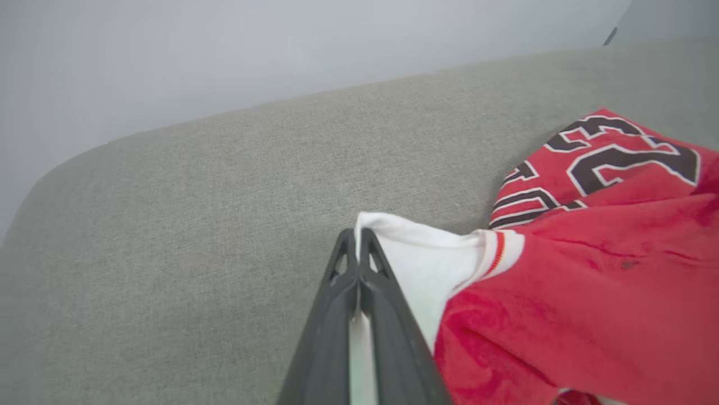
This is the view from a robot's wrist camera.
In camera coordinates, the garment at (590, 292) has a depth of 15.9 cm.
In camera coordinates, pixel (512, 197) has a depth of 23.1 cm.
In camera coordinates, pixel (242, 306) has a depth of 20.7 cm.
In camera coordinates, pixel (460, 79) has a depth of 35.8 cm.
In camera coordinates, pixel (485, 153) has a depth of 27.6 cm.
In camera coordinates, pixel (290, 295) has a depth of 21.0 cm.
